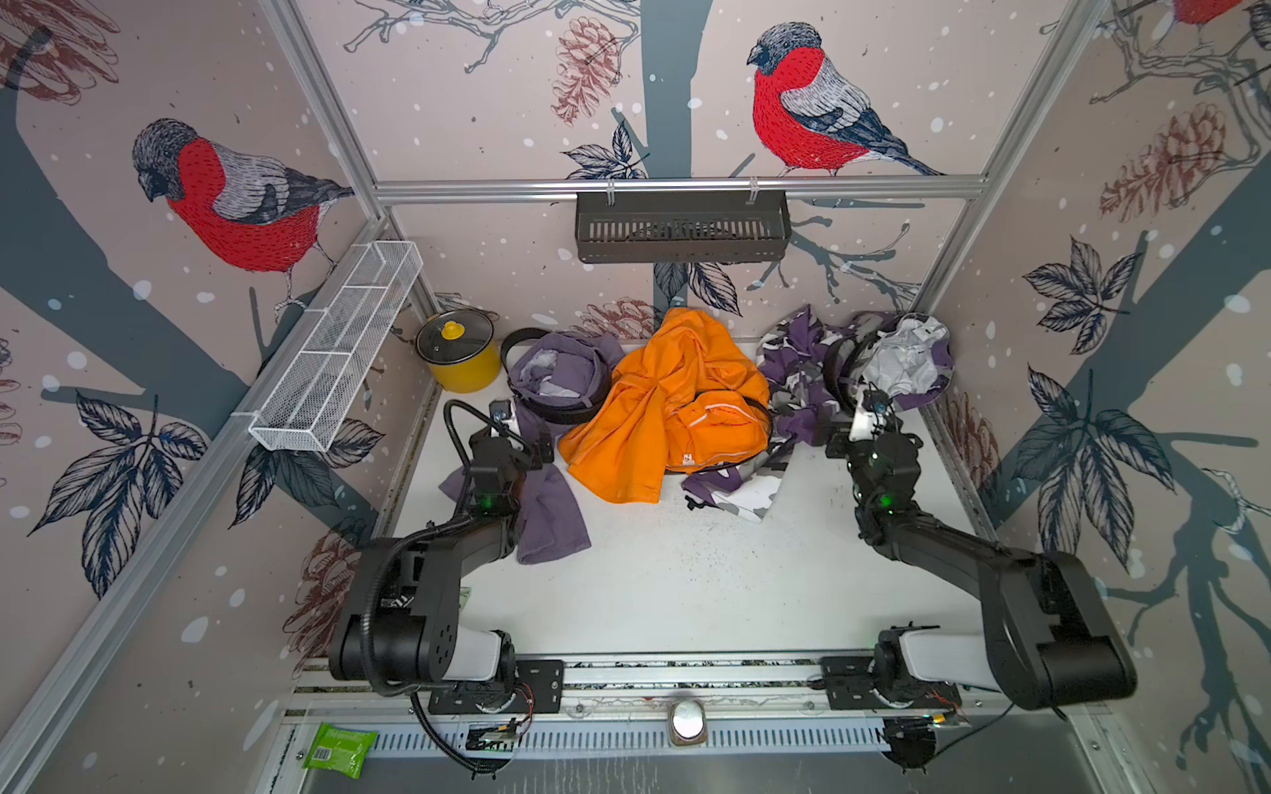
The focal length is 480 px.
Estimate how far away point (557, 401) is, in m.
1.011
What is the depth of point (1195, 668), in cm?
58.7
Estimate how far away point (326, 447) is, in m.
0.667
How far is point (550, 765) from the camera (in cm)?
68.6
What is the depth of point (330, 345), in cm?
79.4
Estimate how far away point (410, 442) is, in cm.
110.1
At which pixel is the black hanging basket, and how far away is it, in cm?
(629, 227), 108.2 cm
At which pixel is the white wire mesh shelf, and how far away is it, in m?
(331, 350), 0.791 m
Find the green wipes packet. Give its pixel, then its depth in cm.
(335, 749), 68.6 cm
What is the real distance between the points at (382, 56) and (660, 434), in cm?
80.9
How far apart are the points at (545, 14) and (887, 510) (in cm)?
93.3
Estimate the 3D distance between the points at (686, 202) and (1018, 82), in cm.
59.2
